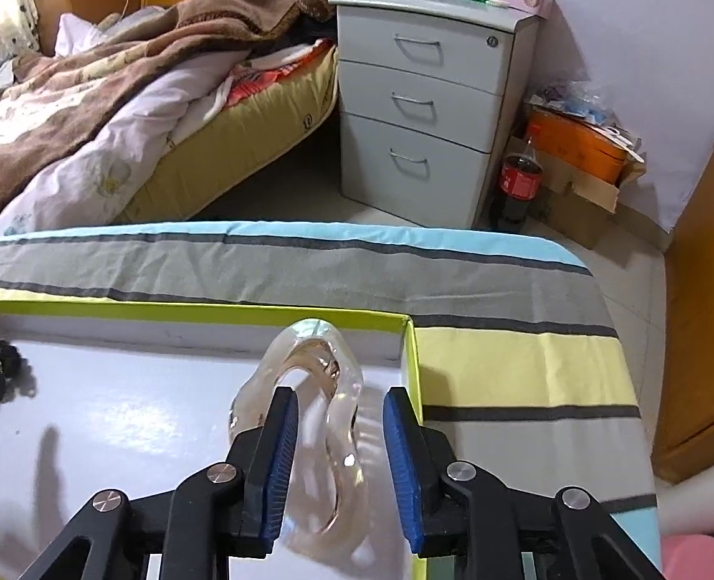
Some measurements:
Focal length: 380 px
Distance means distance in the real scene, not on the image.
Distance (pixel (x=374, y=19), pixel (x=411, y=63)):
12.6cm
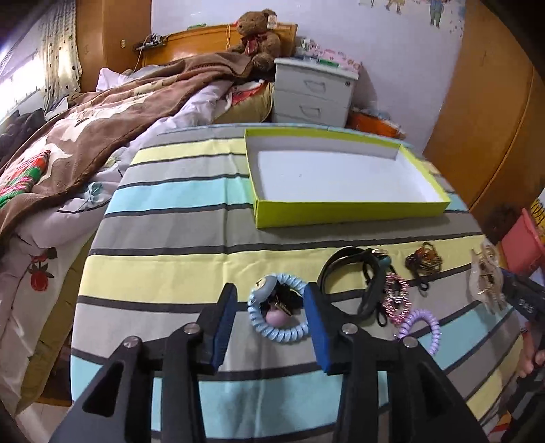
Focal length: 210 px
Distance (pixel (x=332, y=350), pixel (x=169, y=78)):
116.4cm
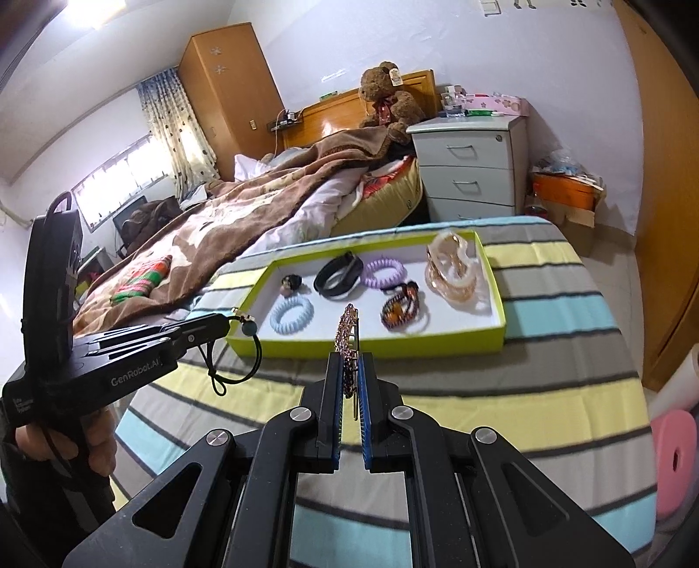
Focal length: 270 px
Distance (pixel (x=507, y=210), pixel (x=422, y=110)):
67.9cm
